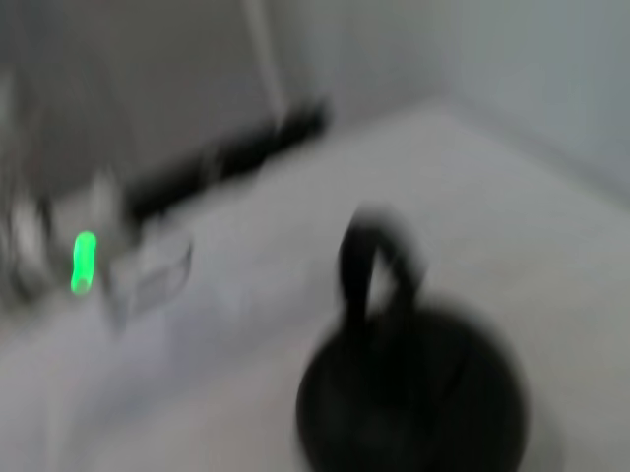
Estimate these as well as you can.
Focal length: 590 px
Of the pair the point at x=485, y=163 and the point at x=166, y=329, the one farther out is the point at x=485, y=163.
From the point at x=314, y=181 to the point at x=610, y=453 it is 35.3 cm.
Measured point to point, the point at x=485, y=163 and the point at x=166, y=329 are 30.8 cm apart.
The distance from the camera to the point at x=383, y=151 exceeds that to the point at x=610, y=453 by 28.8 cm.
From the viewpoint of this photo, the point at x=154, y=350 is 43.8 cm away.
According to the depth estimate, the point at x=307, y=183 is 57.5 cm from the camera.
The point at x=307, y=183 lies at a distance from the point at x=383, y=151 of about 8.3 cm.
